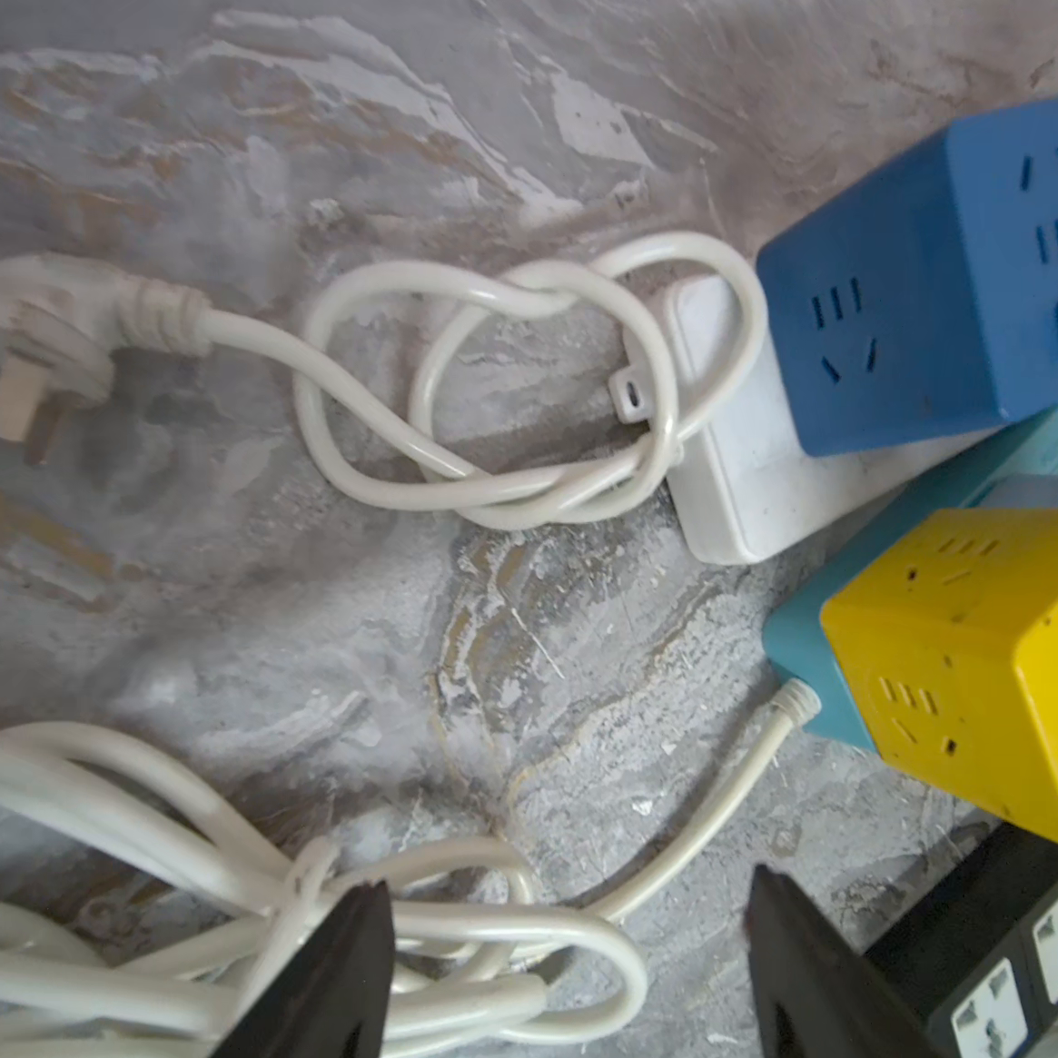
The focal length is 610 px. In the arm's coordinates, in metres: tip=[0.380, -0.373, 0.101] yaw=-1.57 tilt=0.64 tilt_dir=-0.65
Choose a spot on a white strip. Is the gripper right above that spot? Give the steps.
White strip: at (741, 483)
Spot straight below the gripper: (447, 755)
Gap right in the image: about 0.077 m
Gap up in the image: about 0.072 m
Image right, in the arm's axes = (cos(yaw), sin(yaw)) = (cos(-1.57), sin(-1.57)) = (0.001, -1.000)
Image up, in the arm's axes = (-sin(yaw), cos(yaw)) = (1.000, 0.001)
Move = gap right * image right + gap up * image up = 0.077 * (0.001, -1.000) + 0.072 * (1.000, 0.001) = (0.072, -0.077) m
New position = tip + move = (0.380, -0.373) + (0.072, -0.077) = (0.452, -0.450) m
Distance to move = sqrt(0.072^2 + (-0.077)^2) = 0.105 m
Lined up (within 0.02 m)? 0.105 >= 0.02, so no
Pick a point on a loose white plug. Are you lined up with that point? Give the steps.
Loose white plug: at (14, 347)
Spot straight below the gripper: (447, 755)
Gap right in the image: about -0.088 m
Gap up in the image: about 0.088 m
Image right, in the arm's axes = (cos(yaw), sin(yaw)) = (cos(-1.57), sin(-1.57)) = (0.001, -1.000)
Image up, in the arm's axes = (-sin(yaw), cos(yaw)) = (1.000, 0.001)
Move = gap right * image right + gap up * image up = -0.088 * (0.001, -1.000) + 0.088 * (1.000, 0.001) = (0.088, 0.088) m
New position = tip + move = (0.380, -0.373) + (0.088, 0.088) = (0.468, -0.285) m
Distance to move = sqrt(0.088^2 + 0.088^2) = 0.124 m
Lined up (within 0.02 m)? 0.124 >= 0.02, so no
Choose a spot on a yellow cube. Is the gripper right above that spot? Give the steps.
Yellow cube: at (1023, 660)
Spot straight below the gripper: (447, 755)
Gap right in the image: about 0.104 m
Gap up in the image: about 0.030 m
Image right, in the arm's axes = (cos(yaw), sin(yaw)) = (cos(-1.57), sin(-1.57)) = (0.001, -1.000)
Image up, in the arm's axes = (-sin(yaw), cos(yaw)) = (1.000, 0.001)
Move = gap right * image right + gap up * image up = 0.104 * (0.001, -1.000) + 0.030 * (1.000, 0.001) = (0.030, -0.104) m
New position = tip + move = (0.380, -0.373) + (0.030, -0.104) = (0.410, -0.477) m
Distance to move = sqrt(0.030^2 + (-0.104)^2) = 0.108 m
Lined up (within 0.02 m)? 0.108 >= 0.02, so no
